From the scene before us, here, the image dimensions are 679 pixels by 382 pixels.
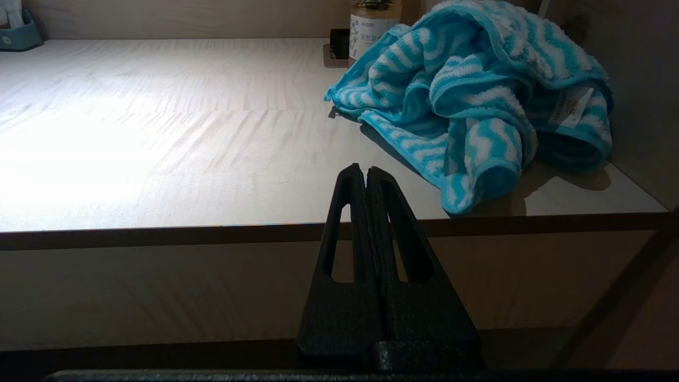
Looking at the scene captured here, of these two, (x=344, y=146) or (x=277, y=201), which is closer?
(x=277, y=201)

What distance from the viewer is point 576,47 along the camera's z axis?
279mm

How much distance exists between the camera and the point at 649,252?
0.298m

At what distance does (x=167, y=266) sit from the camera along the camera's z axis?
281 mm

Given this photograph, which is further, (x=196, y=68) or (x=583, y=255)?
(x=196, y=68)

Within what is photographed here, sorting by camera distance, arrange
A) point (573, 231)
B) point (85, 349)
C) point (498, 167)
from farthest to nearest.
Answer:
point (85, 349), point (573, 231), point (498, 167)

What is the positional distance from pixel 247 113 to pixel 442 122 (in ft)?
0.740

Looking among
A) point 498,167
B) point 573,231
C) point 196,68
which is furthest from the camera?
point 196,68

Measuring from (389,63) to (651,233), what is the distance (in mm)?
272

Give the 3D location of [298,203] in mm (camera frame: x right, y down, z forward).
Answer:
(-35, 9, 281)

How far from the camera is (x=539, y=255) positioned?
294 mm

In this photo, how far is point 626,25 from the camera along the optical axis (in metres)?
0.306

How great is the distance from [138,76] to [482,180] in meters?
0.508

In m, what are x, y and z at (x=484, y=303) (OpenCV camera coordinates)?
(0.138, 0.107, 0.330)

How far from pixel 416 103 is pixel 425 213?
5.05 inches

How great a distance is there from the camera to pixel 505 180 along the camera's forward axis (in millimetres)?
237

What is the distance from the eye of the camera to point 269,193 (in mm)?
291

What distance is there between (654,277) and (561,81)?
20.2 cm

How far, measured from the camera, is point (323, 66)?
1.790ft

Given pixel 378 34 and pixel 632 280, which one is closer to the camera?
pixel 632 280

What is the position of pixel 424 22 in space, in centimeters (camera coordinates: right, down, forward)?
(7.2, -14.9, 29.8)

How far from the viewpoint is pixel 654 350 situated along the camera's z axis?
32.5 cm

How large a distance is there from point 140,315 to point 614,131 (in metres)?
0.482
